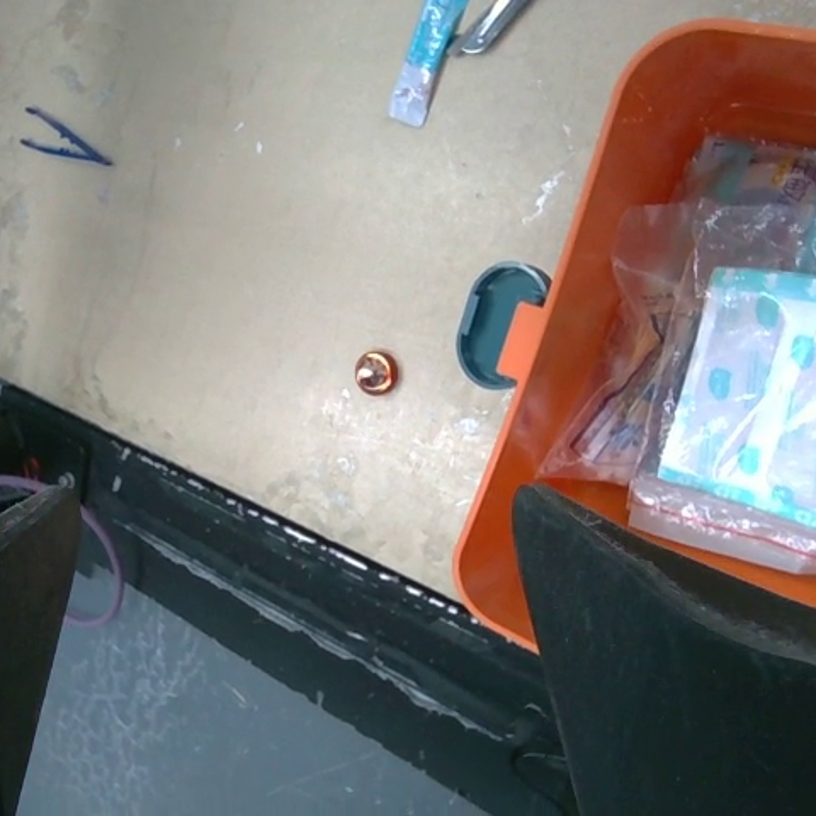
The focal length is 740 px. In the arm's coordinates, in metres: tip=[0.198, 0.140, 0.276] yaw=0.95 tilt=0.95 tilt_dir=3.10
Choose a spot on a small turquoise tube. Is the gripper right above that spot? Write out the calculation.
Small turquoise tube: at (430, 58)
Where the gripper would land: (597, 396)
Gap right in the image ~ -0.105 m
Gap up in the image ~ 0.167 m
Image right, in the arm's axes = (cos(yaw), sin(yaw)) = (cos(0.95), sin(0.95)) = (0.582, 0.813)
Image up, in the arm's axes = (-sin(yaw), cos(yaw)) = (-0.813, 0.582)
Move = gap right * image right + gap up * image up = -0.105 * (0.582, 0.813) + 0.167 * (-0.813, 0.582) = (-0.197, 0.012) m
Goal = tip + move = (0.198, 0.140) + (-0.197, 0.012) = (0.001, 0.152) m
Length of the move = sqrt((-0.197)**2 + 0.012**2) = 0.197 m
Lined up (within 0.02 m)? 0.197 >= 0.02, so no
